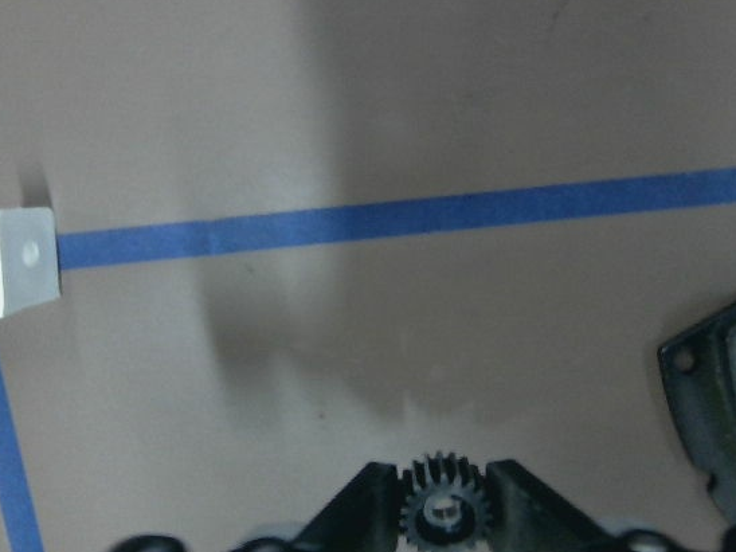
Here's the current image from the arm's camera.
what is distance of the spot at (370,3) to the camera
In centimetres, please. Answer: Estimated at 16.4cm.
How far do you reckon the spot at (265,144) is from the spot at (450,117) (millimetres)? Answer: Estimated: 52mm.
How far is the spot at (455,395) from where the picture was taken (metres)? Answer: 0.187m.
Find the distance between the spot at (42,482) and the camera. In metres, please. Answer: 0.193m from the camera.
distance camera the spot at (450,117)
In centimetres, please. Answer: Somewhere near 17.0cm.
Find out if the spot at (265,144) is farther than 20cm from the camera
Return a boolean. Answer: False
